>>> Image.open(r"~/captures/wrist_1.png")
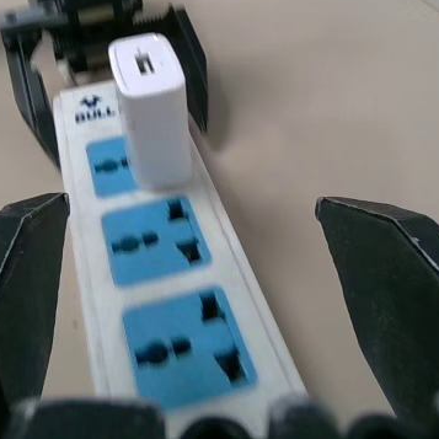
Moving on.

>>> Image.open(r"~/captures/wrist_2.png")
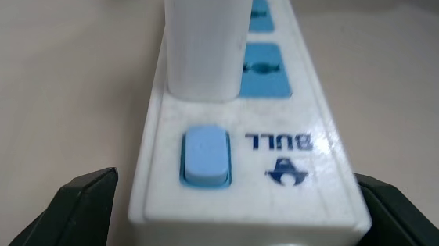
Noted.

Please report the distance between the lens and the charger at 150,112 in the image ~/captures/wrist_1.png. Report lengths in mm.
~159 mm
